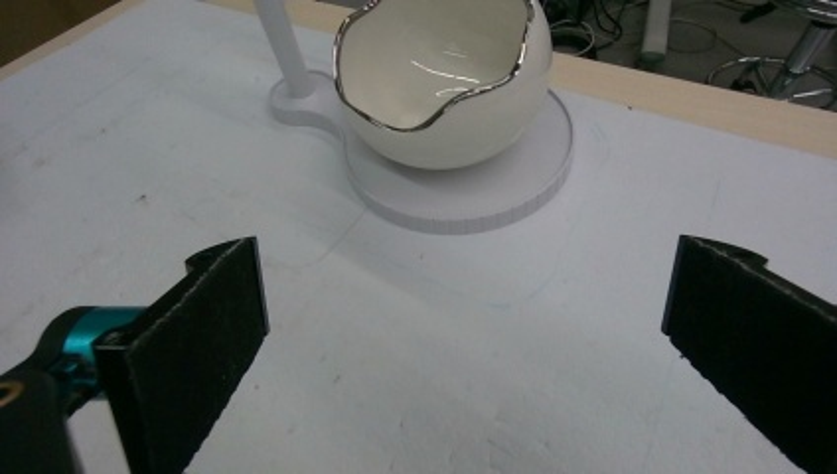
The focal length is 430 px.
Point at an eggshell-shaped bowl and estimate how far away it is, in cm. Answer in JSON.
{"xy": [443, 62], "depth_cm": 30.7}
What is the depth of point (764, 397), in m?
0.07
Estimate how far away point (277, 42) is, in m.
0.32
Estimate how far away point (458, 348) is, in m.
0.23
